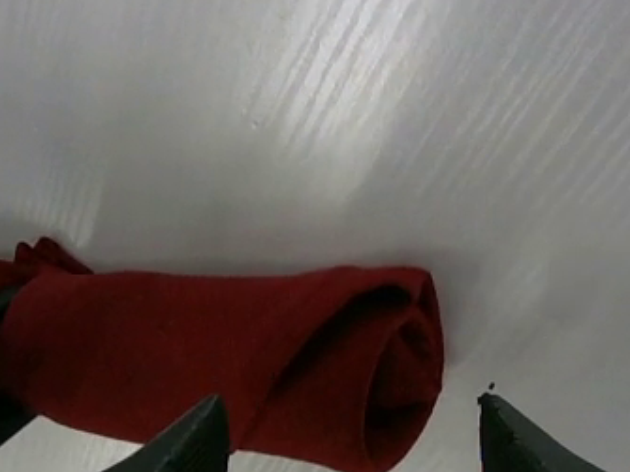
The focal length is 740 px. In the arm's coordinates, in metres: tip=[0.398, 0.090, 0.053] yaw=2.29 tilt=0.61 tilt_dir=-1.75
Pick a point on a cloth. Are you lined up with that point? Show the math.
Cloth: pixel (320, 360)
Going straight down, the gripper lands at: (376, 365)
Gap right in the image ≈ -0.013 m
Gap up in the image ≈ -0.002 m
Image right, in the arm's axes = (cos(yaw), sin(yaw)) = (cos(2.29), sin(2.29)) = (-0.659, 0.752)
Image up, in the arm's axes = (-sin(yaw), cos(yaw)) = (-0.752, -0.659)
Move = gap right × image right + gap up × image up = -0.013 × (-0.659, 0.752) + (-0.002) × (-0.752, -0.659) = (0.010, -0.008) m
Target = tip + move = (0.398, 0.090) + (0.010, -0.008) = (0.408, 0.082) m
Length of the move = √(0.010² + (-0.008)²) = 0.013 m
Lined up (within 0.02 m)? 0.013 < 0.02, so yes
